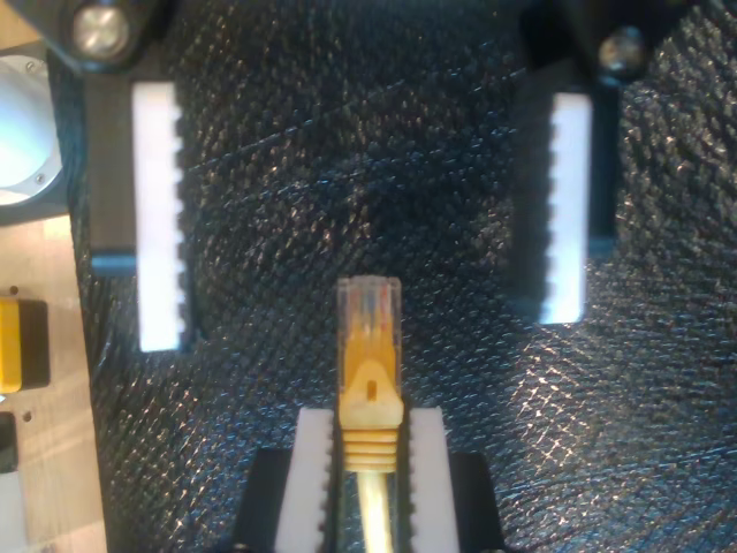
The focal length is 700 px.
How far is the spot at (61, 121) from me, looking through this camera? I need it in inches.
19.2

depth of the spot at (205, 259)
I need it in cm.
46.7

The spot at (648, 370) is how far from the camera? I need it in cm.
42.0

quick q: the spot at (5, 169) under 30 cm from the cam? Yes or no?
no

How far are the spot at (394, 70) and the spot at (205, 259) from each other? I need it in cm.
17.4

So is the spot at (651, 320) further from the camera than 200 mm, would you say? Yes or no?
yes

